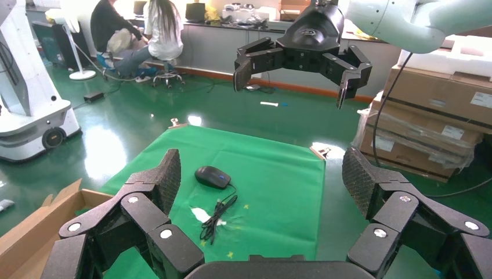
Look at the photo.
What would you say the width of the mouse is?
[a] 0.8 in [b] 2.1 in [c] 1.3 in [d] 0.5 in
b
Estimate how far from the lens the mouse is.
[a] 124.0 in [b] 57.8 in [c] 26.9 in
c
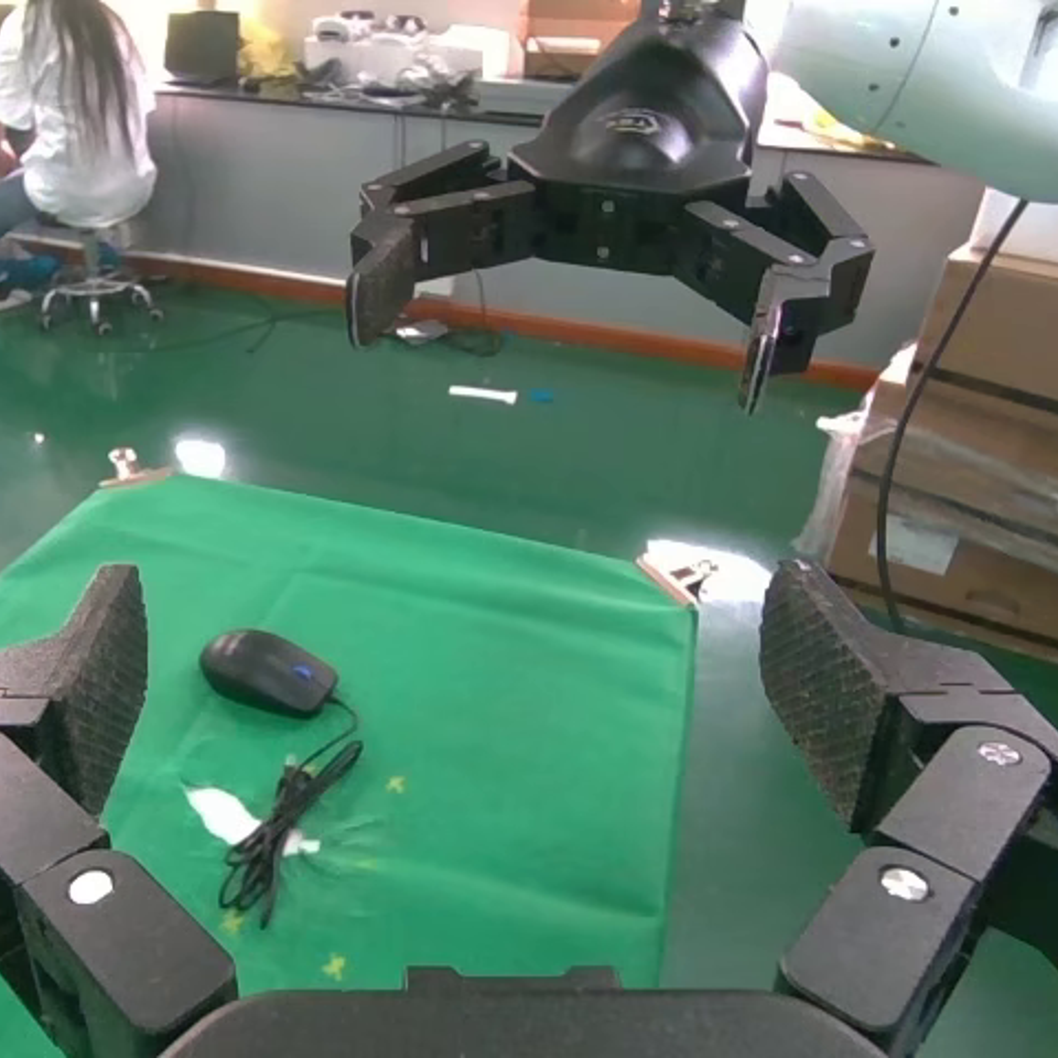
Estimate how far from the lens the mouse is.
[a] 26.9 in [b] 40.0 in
a
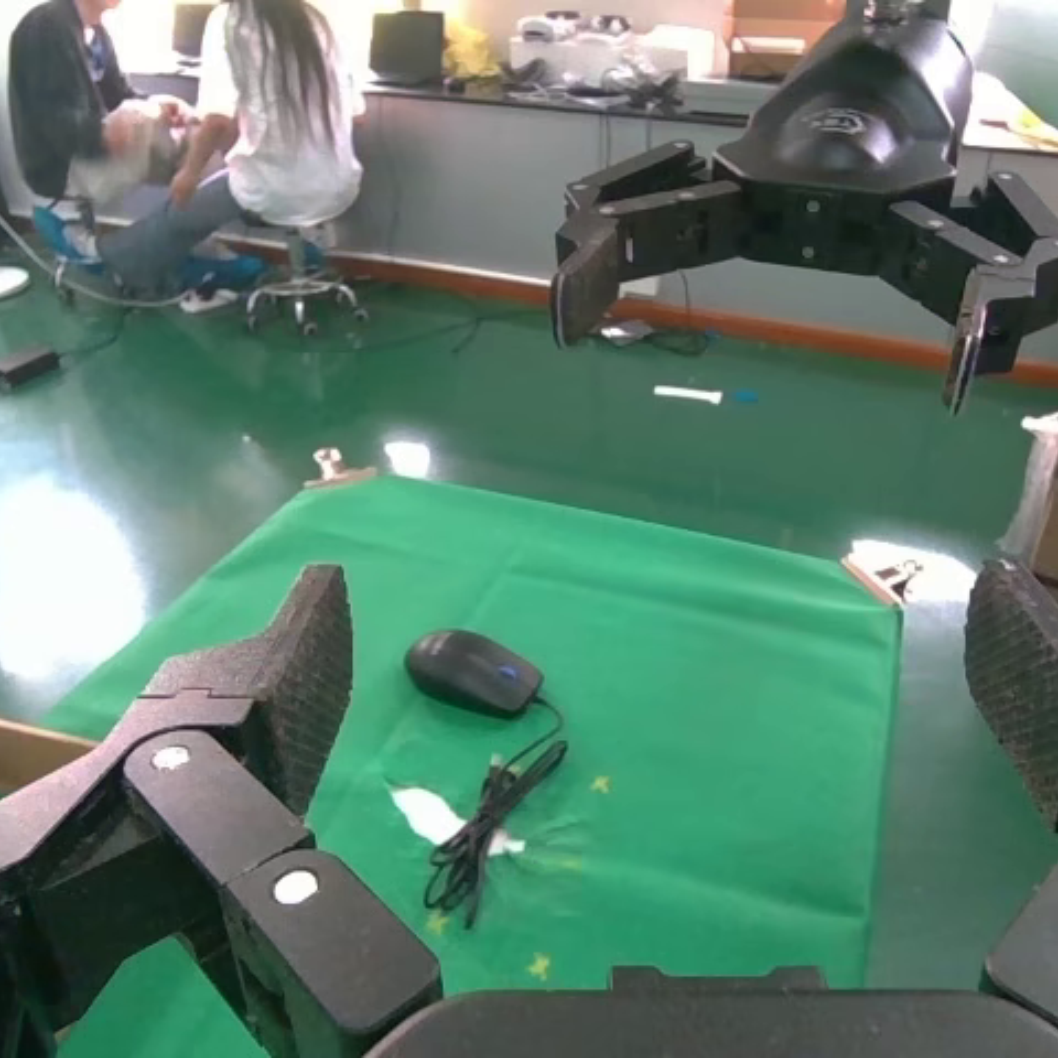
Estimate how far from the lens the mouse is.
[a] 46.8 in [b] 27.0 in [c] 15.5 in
b
